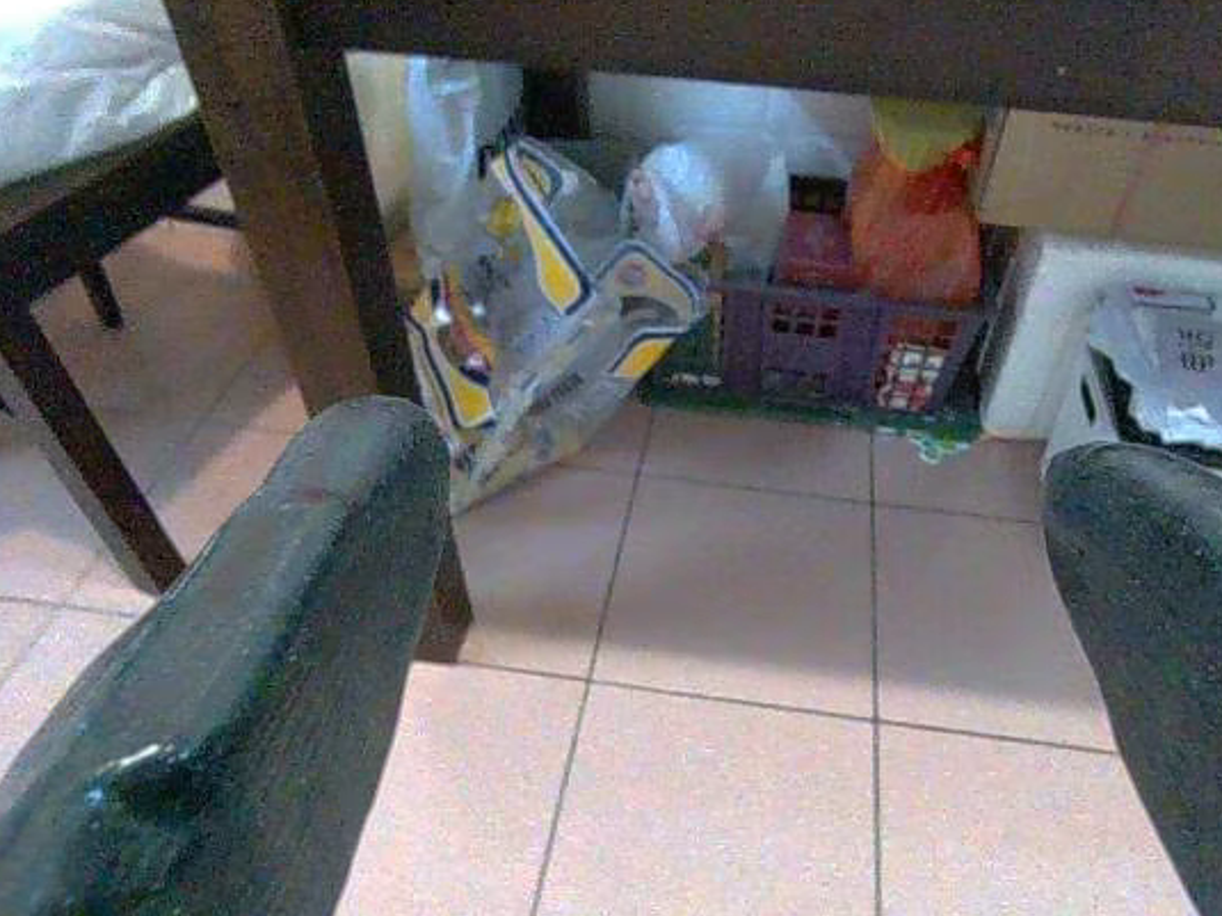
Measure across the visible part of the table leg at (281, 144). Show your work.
Actual span ≈ 8.0 cm
Edge pixels: (219, 166), (357, 119)
Span in pixels = √((357 - 219)² + (166 - 119)²) = 146 px
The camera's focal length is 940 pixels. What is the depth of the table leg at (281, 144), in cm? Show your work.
Distance = focal length × actual span / span in pixels = 940 × 8.0 / 146 = 51.5 cm
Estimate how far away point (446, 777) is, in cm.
80.9
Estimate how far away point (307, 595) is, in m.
0.07
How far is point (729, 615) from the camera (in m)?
0.93
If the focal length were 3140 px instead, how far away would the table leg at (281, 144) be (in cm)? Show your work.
Distance = focal length × actual span / span in pixels = 3140 × 8.0 / 146 = 172.1 cm
